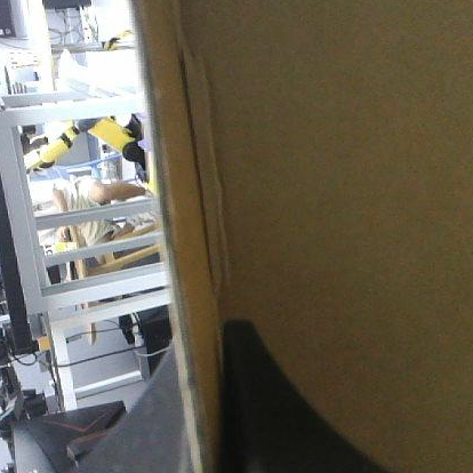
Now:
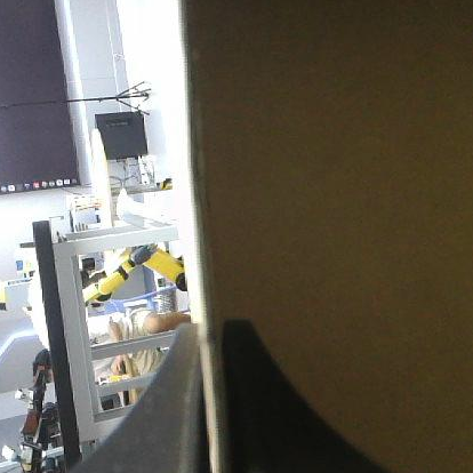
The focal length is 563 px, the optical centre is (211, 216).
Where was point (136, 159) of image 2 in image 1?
[77, 10]
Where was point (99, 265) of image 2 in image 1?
[40, 129]
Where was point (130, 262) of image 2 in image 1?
[74, 129]
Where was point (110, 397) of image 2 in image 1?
[56, 266]
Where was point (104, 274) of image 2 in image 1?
[46, 141]
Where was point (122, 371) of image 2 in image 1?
[67, 238]
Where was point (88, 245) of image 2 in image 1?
[29, 115]
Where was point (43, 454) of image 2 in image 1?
out of view
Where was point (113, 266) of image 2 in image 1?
[56, 133]
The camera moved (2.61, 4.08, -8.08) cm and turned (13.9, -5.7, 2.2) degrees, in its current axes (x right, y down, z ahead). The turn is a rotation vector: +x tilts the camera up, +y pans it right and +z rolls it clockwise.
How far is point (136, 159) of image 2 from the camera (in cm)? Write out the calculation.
Match in image 1: (77, 10)
Lens distortion: small
Corrected for the turn = (77, 10) rotated by (-13.9, 5.7, -2.2) degrees = (136, 161)
Parallax in y = 161 - 159 = 2 px, too small to triangulate
Estimated depth: about 500.4 cm
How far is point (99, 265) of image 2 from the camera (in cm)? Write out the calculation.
Match in image 1: (40, 129)
Lens distortion: small
Corrected for the turn = (40, 129) rotated by (-13.9, 5.7, -2.2) degrees = (100, 272)
Parallax in y = 272 - 265 = 7 px, too small to triangulate
Estimated depth: about 333.0 cm
